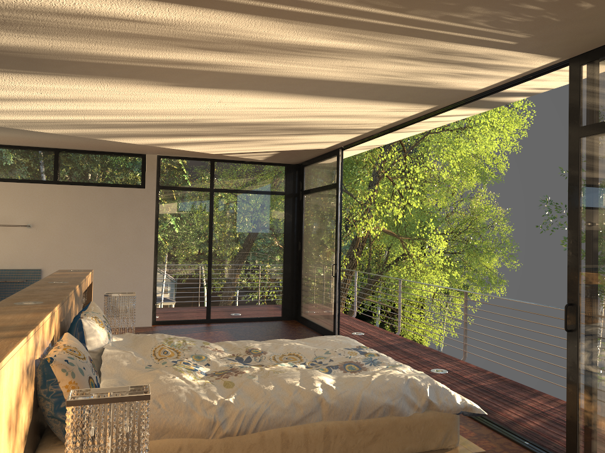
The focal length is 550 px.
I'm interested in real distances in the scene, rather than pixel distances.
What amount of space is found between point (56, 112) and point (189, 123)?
101 cm

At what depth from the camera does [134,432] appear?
1824 mm

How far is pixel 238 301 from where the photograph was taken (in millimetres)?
8627

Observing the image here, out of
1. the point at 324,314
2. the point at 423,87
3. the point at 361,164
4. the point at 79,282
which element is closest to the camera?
the point at 423,87

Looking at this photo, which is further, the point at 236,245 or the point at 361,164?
the point at 361,164

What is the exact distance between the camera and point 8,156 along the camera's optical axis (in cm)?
775

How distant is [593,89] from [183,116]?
8.38 feet

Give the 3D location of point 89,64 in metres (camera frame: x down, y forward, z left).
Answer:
(-0.67, 2.36, 0.88)

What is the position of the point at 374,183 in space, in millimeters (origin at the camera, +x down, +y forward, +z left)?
(-1061, 13569, -1789)

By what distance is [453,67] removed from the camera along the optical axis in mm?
3149

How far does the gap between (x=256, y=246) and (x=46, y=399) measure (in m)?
6.32

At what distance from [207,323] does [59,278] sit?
3.91 meters

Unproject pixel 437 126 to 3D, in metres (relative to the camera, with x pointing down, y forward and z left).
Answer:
(-1.13, 6.09, -1.51)

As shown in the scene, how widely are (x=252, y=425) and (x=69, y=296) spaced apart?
5.51 ft

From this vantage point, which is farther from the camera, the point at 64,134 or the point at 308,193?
the point at 308,193

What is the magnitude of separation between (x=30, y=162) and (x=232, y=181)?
2.72 metres

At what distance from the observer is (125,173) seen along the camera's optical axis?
8.16 meters

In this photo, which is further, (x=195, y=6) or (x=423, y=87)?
(x=423, y=87)

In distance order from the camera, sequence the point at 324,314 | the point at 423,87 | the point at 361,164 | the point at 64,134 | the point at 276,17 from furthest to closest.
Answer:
the point at 361,164 → the point at 324,314 → the point at 64,134 → the point at 423,87 → the point at 276,17

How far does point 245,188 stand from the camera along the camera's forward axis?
8670mm

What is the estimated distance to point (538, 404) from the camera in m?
4.45

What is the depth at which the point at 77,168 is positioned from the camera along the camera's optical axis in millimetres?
7985

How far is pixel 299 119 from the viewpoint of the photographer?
4438 millimetres
